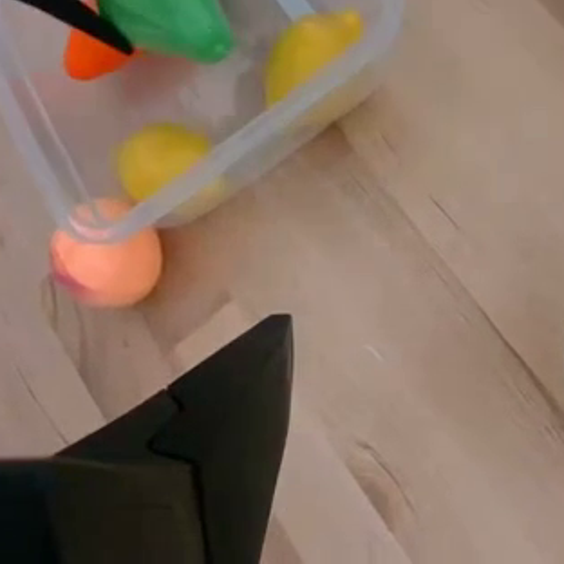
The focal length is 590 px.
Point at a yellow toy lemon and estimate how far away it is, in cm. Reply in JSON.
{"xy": [320, 37], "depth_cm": 25.2}
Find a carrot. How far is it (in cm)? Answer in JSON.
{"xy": [94, 58], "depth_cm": 29.3}
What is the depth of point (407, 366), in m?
0.27
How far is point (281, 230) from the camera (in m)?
0.29
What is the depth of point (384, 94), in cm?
28.8
